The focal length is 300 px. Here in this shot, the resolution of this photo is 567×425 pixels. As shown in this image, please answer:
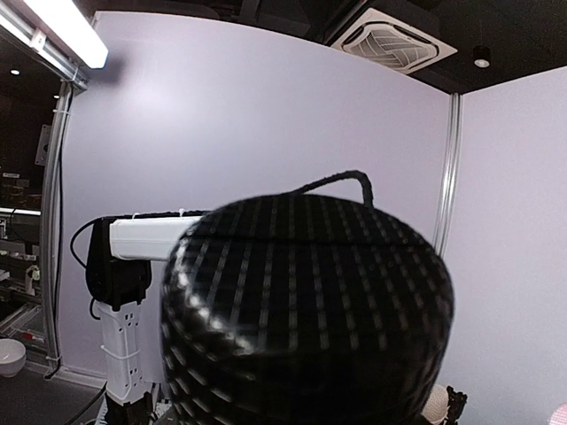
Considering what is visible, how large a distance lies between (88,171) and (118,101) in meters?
0.173

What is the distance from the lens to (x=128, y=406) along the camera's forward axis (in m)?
0.394

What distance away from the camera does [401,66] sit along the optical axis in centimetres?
281.4

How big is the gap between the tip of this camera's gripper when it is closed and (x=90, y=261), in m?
0.406

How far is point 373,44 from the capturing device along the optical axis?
99.10 inches

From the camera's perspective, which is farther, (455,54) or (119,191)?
(455,54)

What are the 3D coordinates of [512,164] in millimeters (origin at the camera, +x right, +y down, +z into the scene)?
(560, -114, 591)

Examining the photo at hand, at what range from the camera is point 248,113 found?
65.8cm

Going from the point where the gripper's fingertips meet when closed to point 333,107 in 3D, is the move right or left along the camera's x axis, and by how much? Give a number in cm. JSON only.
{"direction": "right", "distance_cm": 11.8}

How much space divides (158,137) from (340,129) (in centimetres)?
43.0

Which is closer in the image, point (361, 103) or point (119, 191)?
point (119, 191)

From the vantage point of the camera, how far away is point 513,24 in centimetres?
228.3

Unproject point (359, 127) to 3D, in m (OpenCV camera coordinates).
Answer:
(0.188, -0.210, 0.725)

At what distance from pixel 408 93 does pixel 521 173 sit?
374 millimetres

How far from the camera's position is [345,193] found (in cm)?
73.0

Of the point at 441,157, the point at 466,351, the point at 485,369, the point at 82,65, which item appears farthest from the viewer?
the point at 441,157

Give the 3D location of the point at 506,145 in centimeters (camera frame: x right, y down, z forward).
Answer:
(56.2, -16.5, 61.2)

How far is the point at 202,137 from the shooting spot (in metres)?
0.640

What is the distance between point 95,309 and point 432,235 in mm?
859

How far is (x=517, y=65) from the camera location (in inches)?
102.25

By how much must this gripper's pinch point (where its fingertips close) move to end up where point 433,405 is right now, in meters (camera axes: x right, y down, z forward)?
(0.162, 0.161, 0.162)

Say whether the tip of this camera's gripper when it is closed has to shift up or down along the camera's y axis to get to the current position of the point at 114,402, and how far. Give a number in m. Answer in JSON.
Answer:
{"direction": "down", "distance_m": 0.284}

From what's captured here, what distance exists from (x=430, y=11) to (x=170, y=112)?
2.716m

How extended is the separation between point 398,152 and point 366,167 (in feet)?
0.360

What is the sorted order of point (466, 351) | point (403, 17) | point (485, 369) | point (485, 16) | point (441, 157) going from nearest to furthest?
point (485, 369), point (466, 351), point (441, 157), point (403, 17), point (485, 16)

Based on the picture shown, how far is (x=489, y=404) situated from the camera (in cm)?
50.3

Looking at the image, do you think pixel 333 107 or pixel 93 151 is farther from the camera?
pixel 333 107
